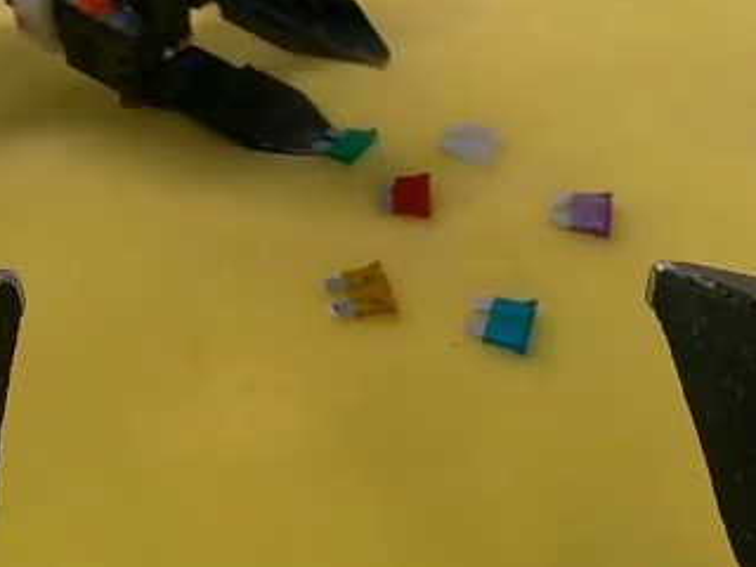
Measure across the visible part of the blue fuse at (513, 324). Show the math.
Physical size ≈ 1.6 cm
Endpoints: (478, 316), (533, 329)
Apparent size = √((533 − 478)² + (329 − 316)²) = 57 px
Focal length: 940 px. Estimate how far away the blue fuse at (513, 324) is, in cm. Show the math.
Distance = focal length × physical size / apparent size = 940 × 1.6 / 57 = 26.4 cm
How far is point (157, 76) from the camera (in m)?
0.335
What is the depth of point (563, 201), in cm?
30.8
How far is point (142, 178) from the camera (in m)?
0.319
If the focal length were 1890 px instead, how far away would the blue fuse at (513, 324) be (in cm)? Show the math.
Distance = focal length × physical size / apparent size = 1890 × 1.6 / 57 = 53.1 cm
